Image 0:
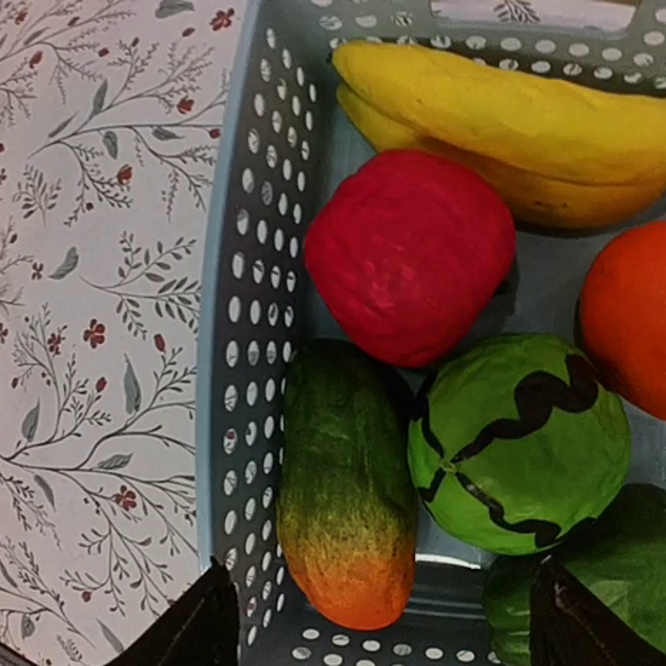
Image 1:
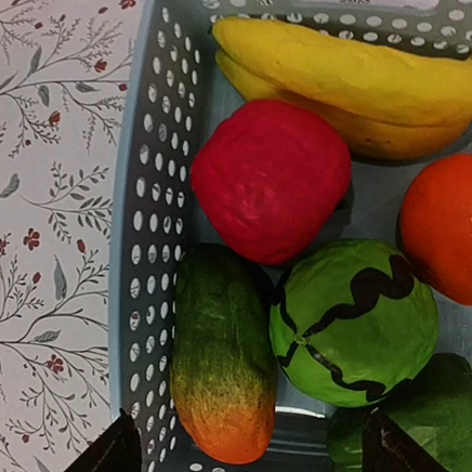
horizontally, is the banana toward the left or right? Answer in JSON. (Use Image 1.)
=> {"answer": "right"}
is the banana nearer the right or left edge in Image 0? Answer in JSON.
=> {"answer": "right"}
